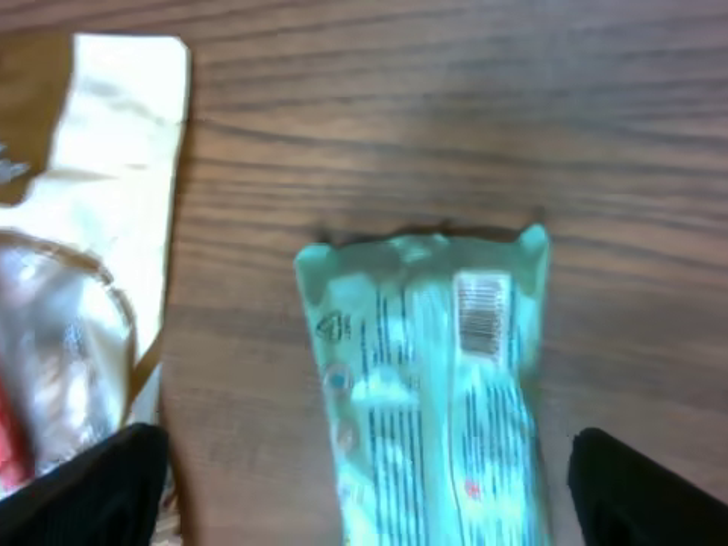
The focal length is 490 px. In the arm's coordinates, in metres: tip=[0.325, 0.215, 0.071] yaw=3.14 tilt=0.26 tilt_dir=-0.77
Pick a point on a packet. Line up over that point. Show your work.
Packet: pixel (433, 387)
Where the gripper would land: (408, 336)
Error right in the image ≈ 0.008 m
Error up in the image ≈ -0.016 m
Image right, in the arm's axes = (cos(yaw), sin(yaw)) = (cos(3.14), sin(3.14)) = (-1.000, 0.002)
Image up, in the arm's axes = (-sin(yaw), cos(yaw)) = (-0.002, -1.000)
Move = error right * image right + error up * image up = 0.008 * (-1.000, 0.002) + (-0.016) * (-0.002, -1.000) = (-0.008, 0.016) m
Target = tip + move = (0.325, 0.215) + (-0.008, 0.016) = (0.317, 0.231) m
Length of the move = sqrt((-0.008)^2 + 0.016^2) = 0.018 m
Already lined up (within 0.02 m)? 0.018 < 0.02, so yes
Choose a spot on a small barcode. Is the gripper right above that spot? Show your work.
Small barcode: pixel (480, 313)
Where the gripper would land: (408, 336)
Error right in the image ≈ 0.021 m
Error up in the image ≈ 0.009 m
Image right, in the arm's axes = (cos(yaw), sin(yaw)) = (cos(3.14), sin(3.14)) = (-1.000, 0.002)
Image up, in the arm's axes = (-sin(yaw), cos(yaw)) = (-0.002, -1.000)
Move = error right * image right + error up * image up = 0.021 * (-1.000, 0.002) + 0.009 * (-0.002, -1.000) = (-0.021, -0.009) m
Target = tip + move = (0.325, 0.215) + (-0.021, -0.009) = (0.304, 0.206) m
Length of the move = sqrt((-0.021)^2 + (-0.009)^2) = 0.023 m
Lined up (within 0.02 m)? 0.023 >= 0.02, so no
